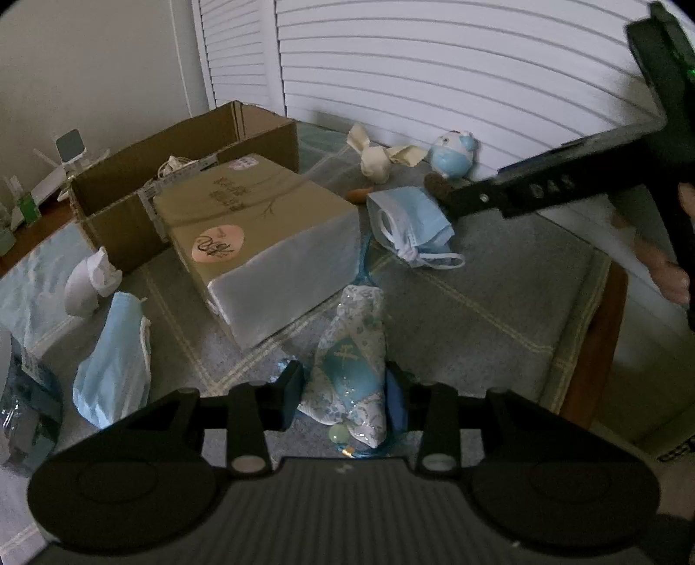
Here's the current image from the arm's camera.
Input: Estimate how far from the lens the surface at (187, 42) is. (Unit: cm) No need to be exact. Write numbers in words.
Output: sixty-four centimetres
Input: Let me check the distance from the surface at (550, 84) to the surface at (187, 42). (Unit: cm) No need to be exact. Write numbers in words.
Output: ninety-three centimetres
Input: Roughly how far is the surface at (331, 506) from the surface at (335, 156) in the actual scene? (Unit: cm) No need to be exact. Write numbers in words.
Output: thirty-six centimetres
Input: how far apart the surface at (397, 203) and the surface at (343, 77)
(Unit: cm) No need to be exact. Write numbers in words.
Output: twenty-seven centimetres
Input: In this image, is the surface at (550, 84) over 13 centimetres away from the camera? Reply YES or NO.
Output: YES
